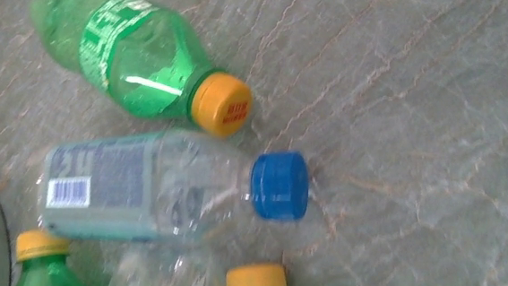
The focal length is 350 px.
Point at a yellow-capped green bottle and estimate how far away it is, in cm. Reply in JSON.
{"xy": [131, 46], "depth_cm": 17.5}
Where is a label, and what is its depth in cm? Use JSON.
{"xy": [123, 14], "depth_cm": 18.1}
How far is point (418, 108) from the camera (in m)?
0.168
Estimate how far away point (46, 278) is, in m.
0.214
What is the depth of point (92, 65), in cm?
18.9
